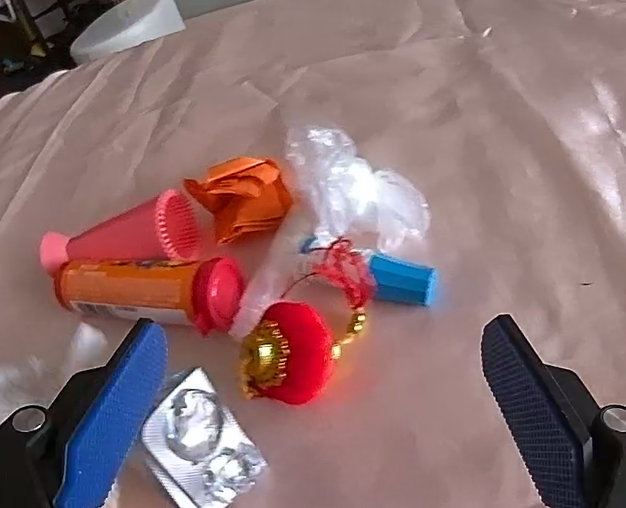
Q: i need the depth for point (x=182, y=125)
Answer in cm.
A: 31.3 centimeters
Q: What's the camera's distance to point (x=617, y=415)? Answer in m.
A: 0.071 meters
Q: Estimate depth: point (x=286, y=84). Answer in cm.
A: 30.9 centimeters
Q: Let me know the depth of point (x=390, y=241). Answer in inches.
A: 7.3 inches
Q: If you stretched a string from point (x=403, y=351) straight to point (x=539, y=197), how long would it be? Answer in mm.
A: 93 millimeters
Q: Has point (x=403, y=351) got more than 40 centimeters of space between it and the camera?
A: Nope
